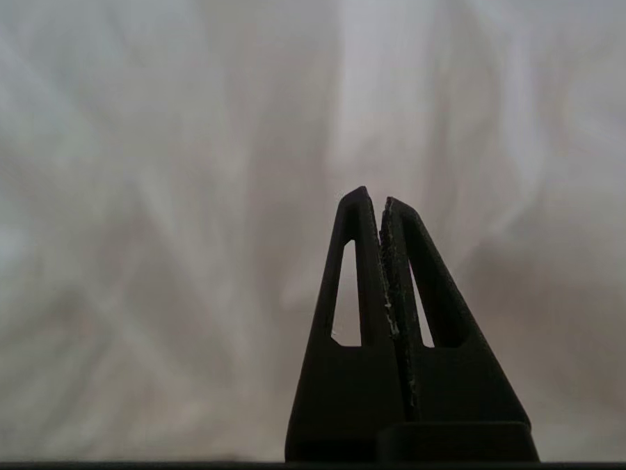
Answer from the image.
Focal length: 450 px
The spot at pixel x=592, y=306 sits 0.176 metres from the camera.
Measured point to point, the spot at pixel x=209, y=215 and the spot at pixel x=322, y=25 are 0.085 metres apart.
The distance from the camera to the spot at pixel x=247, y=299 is 0.177 metres.
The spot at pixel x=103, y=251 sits 0.168 metres from the camera.
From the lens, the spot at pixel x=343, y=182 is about 0.182 metres away.
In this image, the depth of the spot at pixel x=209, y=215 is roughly 0.167 metres.
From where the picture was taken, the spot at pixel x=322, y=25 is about 0.175 metres away.
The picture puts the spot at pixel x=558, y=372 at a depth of 0.180 metres.
